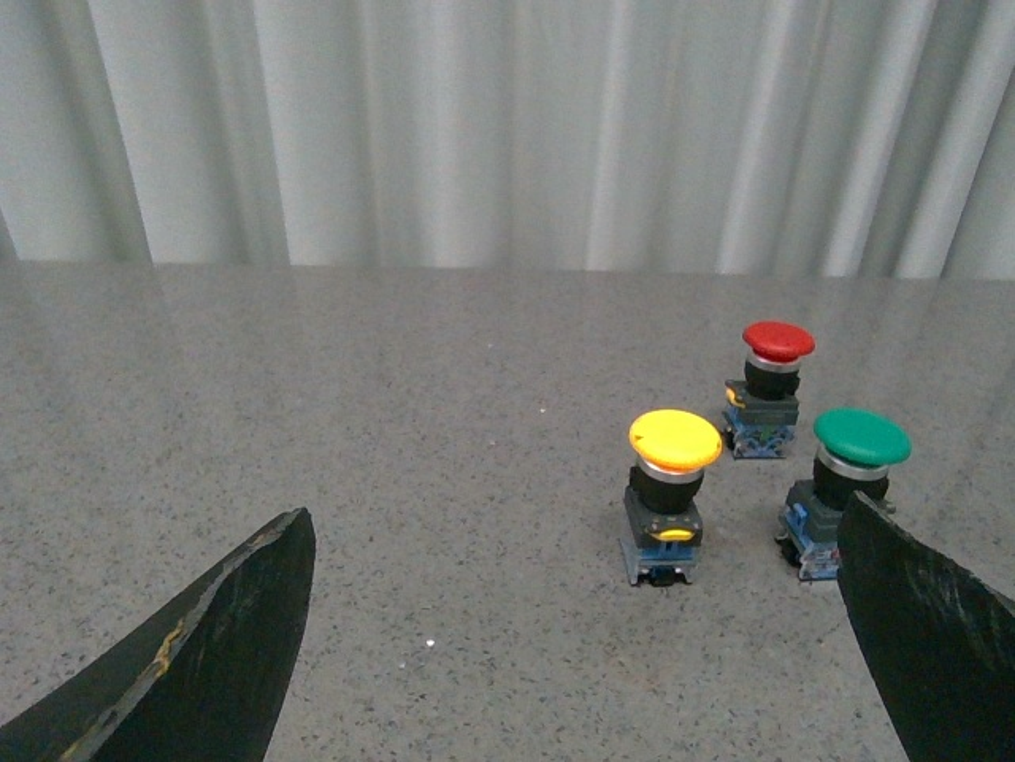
<question>Would a gripper moving from the green button near (858, 435) to the yellow cap near (674, 440) need to go leftward in the frame?</question>
<answer>Yes.</answer>
<question>To tow the yellow cap near (674, 440) further from the centre of the photo, which side of it should the rope be tied to, right or left?</question>
<answer>Right.</answer>
<question>If this image were displayed normally, would the red button near (777, 342) show up on the left or right half?</question>
<answer>Right.</answer>
